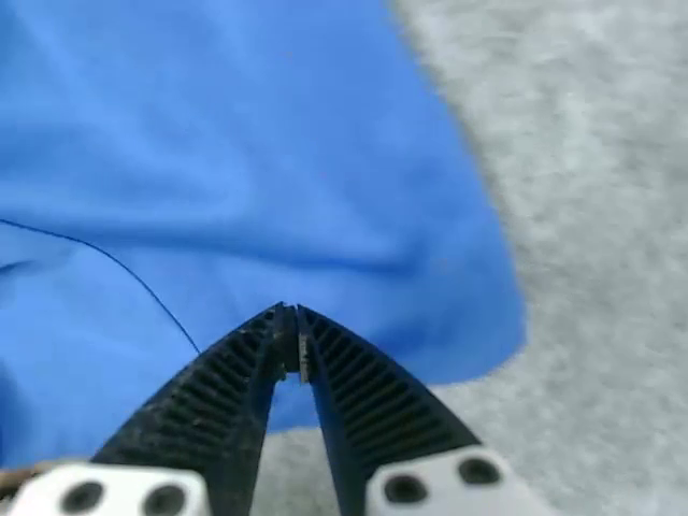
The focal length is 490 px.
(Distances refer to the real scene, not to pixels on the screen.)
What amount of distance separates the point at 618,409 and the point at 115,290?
0.20 metres

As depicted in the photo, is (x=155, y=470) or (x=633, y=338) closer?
(x=155, y=470)

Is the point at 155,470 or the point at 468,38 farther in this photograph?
the point at 468,38

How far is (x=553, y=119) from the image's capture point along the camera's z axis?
0.16 metres

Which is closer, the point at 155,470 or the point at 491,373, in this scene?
the point at 155,470

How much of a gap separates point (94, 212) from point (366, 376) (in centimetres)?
11.5

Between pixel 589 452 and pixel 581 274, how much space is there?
86mm

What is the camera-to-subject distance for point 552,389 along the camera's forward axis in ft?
0.65

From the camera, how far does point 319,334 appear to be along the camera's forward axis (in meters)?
0.12

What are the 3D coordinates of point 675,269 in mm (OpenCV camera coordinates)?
(122, 6, 177)

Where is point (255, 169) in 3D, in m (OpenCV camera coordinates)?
(-0.027, -0.028, 0.162)

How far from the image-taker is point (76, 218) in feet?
0.55

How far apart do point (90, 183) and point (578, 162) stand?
0.533ft

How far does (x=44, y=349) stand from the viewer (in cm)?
18.2

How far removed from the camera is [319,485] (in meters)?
0.22

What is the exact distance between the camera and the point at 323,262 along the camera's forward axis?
0.572 feet

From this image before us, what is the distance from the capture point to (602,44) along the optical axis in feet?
0.49

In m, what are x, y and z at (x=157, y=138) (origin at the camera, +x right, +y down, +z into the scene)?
(-0.058, -0.037, 0.158)

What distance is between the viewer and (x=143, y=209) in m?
0.17

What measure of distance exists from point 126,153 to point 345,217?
0.07m

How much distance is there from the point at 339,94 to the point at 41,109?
0.307 ft
